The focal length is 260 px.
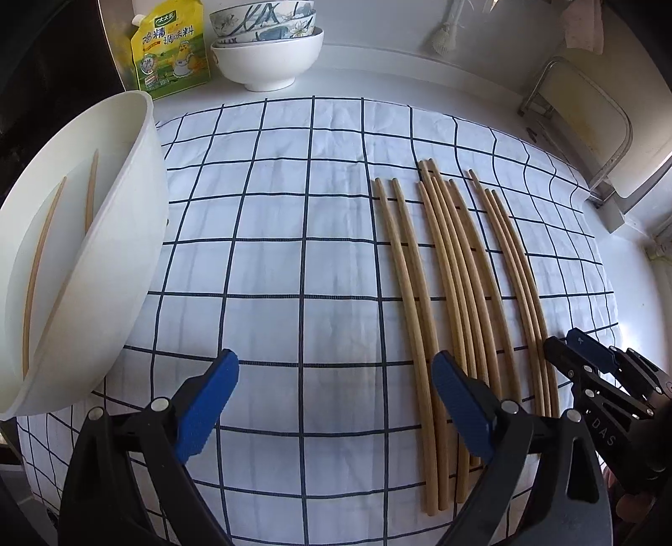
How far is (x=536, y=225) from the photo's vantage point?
195 millimetres

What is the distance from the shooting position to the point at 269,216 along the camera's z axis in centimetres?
17.0

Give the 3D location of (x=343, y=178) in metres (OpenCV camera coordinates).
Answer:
(0.006, -0.081, 0.190)

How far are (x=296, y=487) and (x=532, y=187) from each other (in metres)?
0.35

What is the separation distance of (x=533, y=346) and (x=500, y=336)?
0.03 metres

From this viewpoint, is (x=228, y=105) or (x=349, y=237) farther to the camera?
(x=228, y=105)

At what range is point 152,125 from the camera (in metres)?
0.11

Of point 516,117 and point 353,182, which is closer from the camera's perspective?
point 353,182

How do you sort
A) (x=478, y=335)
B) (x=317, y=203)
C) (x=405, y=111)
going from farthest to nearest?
(x=405, y=111) → (x=317, y=203) → (x=478, y=335)

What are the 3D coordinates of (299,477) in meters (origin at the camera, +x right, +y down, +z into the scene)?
(-0.020, 0.107, 0.110)

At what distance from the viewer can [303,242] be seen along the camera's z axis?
0.539 feet

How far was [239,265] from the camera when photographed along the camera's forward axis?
15.5 cm

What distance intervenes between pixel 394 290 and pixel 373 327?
0.03 metres

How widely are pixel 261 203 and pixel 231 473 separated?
0.18 meters

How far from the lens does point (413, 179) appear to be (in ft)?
0.65

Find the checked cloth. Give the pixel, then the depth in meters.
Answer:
(272, 294), 0.150 meters

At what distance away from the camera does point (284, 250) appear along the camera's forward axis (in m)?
0.16

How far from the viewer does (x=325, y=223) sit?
6.76 inches
